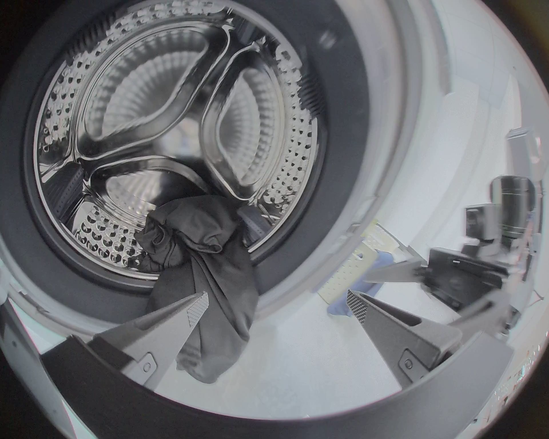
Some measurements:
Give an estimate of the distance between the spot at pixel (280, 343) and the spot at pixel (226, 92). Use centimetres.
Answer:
~72.2 cm
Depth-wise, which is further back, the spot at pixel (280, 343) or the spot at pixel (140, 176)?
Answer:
the spot at pixel (280, 343)
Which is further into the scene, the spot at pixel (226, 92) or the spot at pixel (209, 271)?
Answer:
the spot at pixel (226, 92)
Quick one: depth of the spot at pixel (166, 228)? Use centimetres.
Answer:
~22.9 cm
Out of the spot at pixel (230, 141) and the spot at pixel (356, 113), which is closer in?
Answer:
the spot at pixel (356, 113)
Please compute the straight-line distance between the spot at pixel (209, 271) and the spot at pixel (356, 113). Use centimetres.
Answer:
~23.2 cm
